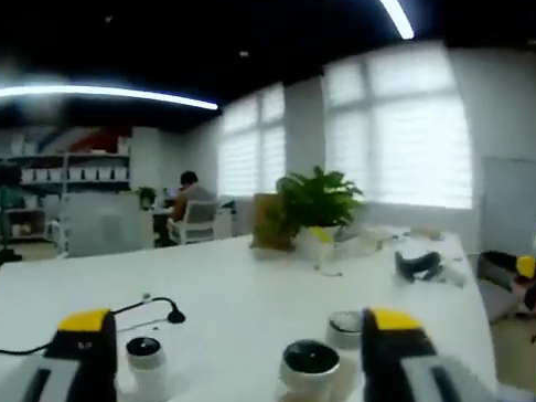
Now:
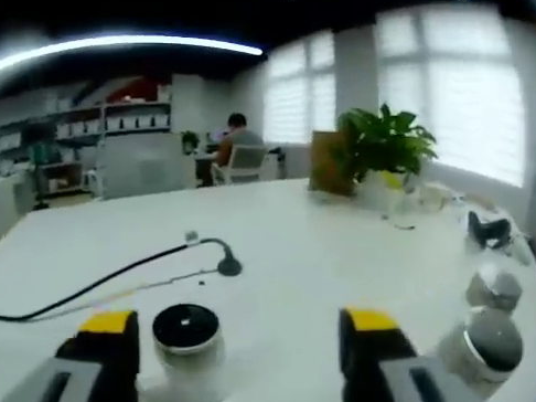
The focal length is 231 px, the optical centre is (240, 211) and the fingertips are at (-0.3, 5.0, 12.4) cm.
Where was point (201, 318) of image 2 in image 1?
[153, 343]
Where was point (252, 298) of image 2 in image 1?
[192, 338]
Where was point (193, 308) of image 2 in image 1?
[148, 339]
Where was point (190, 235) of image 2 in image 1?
[145, 295]
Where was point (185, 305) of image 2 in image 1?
[143, 338]
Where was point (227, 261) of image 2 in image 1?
[174, 313]
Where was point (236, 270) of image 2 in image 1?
[181, 319]
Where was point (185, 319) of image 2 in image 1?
[143, 343]
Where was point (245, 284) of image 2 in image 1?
[188, 329]
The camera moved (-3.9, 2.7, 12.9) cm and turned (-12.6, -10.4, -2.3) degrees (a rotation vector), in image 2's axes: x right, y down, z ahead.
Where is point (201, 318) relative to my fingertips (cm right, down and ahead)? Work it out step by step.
In image 1: (153, 343)
Lens distortion: too large to triangulate
Depth by eye ≈ 13.3 cm
Right of the camera ≈ -2.5 cm
Down from the camera ≈ 6.8 cm
Offset = (right, down, depth) - fingertips = (-2.5, 6.8, 13.3) - (-0.3, 5.0, 12.4) = (-2.2, 1.8, 0.9) cm
Between the fingers? maybe
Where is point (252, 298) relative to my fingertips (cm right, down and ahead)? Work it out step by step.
In image 1: (192, 338)
Lens distortion: too large to triangulate
Depth by eye ≈ 28.6 cm
Right of the camera ≈ 1.6 cm
Down from the camera ≈ 11.4 cm
Offset = (right, down, depth) - fingertips = (1.6, 11.4, 28.6) - (-0.3, 5.0, 12.4) = (1.9, 6.4, 16.2) cm
Between the fingers? no
